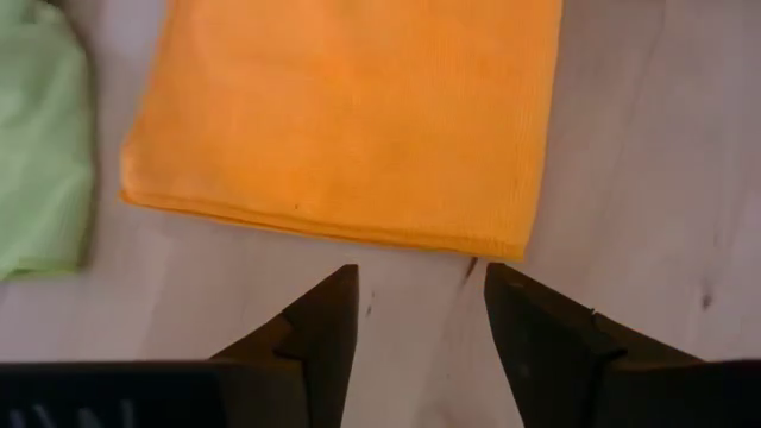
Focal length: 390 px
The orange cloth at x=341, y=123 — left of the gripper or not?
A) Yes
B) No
A
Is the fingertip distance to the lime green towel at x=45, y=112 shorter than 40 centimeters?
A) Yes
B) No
A
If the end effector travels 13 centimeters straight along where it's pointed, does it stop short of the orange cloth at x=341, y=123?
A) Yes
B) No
B
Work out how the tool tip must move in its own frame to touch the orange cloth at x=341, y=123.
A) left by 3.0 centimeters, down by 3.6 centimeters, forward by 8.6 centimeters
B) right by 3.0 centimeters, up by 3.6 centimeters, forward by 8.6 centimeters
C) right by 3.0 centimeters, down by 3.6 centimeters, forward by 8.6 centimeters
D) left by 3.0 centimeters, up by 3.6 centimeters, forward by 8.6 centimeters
D
